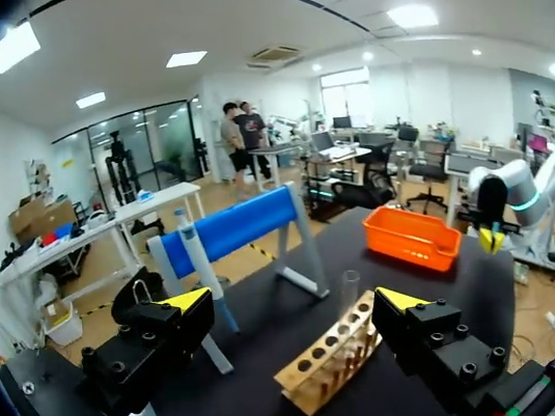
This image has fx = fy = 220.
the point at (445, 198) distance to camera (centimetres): 242
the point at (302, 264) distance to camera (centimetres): 63
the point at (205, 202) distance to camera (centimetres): 385
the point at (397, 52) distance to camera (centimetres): 310
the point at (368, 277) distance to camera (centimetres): 52
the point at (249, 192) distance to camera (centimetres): 394
